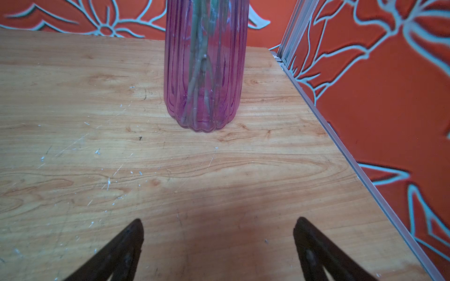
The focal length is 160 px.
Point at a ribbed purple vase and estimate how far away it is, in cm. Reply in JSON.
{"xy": [203, 72], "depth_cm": 16.3}
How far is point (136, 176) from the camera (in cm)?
17.3
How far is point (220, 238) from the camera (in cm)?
14.9
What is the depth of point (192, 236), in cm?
14.7
